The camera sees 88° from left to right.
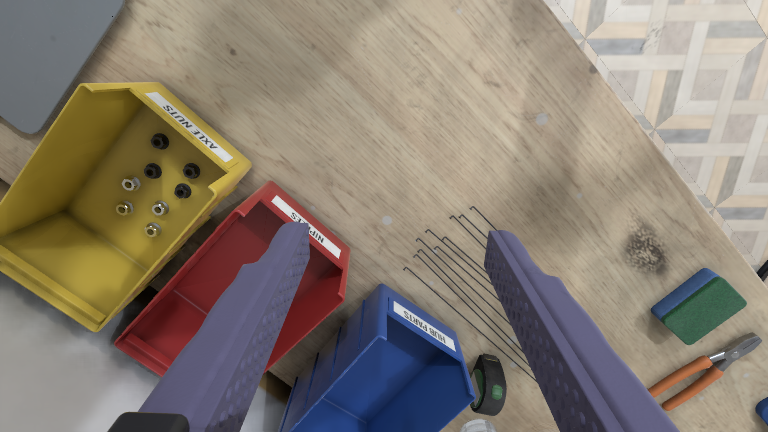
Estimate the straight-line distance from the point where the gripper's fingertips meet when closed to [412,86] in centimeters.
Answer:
34.6

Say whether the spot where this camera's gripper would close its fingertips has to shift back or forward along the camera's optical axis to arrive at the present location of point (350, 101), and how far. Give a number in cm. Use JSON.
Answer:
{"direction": "forward", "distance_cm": 31.0}

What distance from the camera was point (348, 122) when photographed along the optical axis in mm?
486

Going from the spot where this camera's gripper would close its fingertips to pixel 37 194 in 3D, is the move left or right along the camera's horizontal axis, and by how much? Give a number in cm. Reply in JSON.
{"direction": "left", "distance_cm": 38.6}

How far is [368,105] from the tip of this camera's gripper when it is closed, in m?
0.344

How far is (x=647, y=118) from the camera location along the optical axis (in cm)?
133.7

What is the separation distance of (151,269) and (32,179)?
147 millimetres

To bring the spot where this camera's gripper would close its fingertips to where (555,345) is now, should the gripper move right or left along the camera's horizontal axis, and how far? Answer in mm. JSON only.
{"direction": "right", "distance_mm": 37}

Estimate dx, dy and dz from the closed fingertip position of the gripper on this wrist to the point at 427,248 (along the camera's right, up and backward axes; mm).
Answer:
(54, -33, -378)

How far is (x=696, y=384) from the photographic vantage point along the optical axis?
61.5 cm

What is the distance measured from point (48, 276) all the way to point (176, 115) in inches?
9.34

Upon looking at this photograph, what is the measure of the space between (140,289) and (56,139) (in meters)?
0.207

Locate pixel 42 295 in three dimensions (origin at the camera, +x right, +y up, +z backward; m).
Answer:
(-0.373, -0.087, -0.435)

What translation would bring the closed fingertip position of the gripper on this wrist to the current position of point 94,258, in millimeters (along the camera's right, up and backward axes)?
(-377, -43, -343)

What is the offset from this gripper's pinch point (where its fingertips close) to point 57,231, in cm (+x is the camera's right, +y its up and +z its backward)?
(-41.5, -0.7, -33.1)

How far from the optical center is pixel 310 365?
23.75 inches

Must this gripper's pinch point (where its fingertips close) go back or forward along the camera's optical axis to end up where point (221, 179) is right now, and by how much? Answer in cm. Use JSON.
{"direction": "forward", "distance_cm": 24.6}

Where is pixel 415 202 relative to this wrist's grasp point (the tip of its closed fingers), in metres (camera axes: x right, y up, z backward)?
(0.036, 0.030, -0.355)

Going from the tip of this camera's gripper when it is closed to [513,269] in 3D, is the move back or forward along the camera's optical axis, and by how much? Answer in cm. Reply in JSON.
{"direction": "back", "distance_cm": 3.5}

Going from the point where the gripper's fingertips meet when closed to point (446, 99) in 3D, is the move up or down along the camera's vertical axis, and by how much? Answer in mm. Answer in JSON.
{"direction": "up", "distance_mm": 151}
